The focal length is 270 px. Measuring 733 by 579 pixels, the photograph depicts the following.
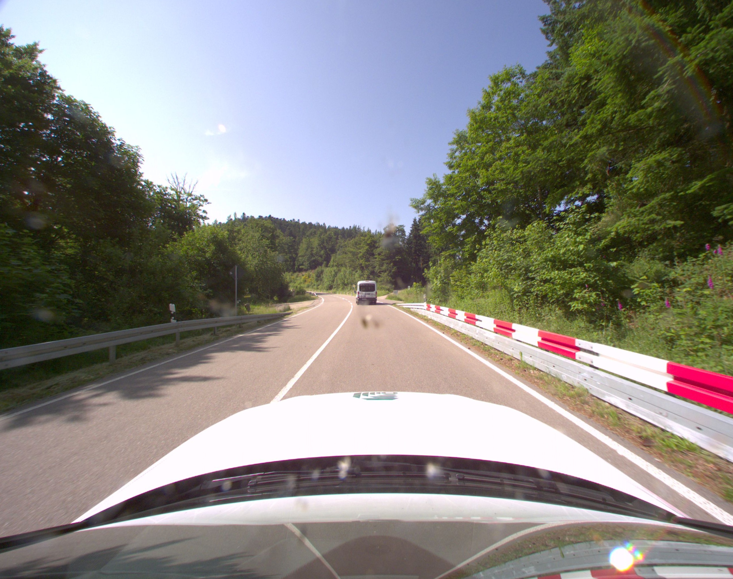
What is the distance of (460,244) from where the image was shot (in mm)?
19664

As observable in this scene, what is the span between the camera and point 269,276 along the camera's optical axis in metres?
52.6

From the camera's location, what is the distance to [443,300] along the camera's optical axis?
60.8 ft

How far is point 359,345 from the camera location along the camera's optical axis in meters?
7.54

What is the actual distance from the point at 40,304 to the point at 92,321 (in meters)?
5.20

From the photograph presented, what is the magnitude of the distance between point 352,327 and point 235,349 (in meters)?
4.55

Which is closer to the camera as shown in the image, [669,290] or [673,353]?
[673,353]

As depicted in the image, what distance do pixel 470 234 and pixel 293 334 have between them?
14.1 metres

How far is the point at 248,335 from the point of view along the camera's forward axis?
1014 centimetres

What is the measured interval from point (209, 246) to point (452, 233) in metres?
20.6

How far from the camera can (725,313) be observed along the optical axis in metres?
4.65

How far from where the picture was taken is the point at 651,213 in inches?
247

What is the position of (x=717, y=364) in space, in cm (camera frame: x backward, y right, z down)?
(-371, 468, 102)

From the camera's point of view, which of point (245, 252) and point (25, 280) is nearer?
point (25, 280)

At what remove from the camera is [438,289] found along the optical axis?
18936 mm

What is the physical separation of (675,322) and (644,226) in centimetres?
298

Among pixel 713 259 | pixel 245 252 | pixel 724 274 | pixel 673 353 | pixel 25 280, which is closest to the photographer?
pixel 673 353

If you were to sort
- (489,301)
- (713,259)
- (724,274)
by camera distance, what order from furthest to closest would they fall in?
1. (489,301)
2. (713,259)
3. (724,274)

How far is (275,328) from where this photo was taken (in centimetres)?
1201

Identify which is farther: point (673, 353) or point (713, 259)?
point (713, 259)

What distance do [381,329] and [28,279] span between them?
9.65 metres

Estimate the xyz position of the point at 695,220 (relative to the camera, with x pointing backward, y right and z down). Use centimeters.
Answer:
(-643, 760, -156)

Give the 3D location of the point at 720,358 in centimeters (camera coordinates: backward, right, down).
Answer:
(-385, 489, 99)
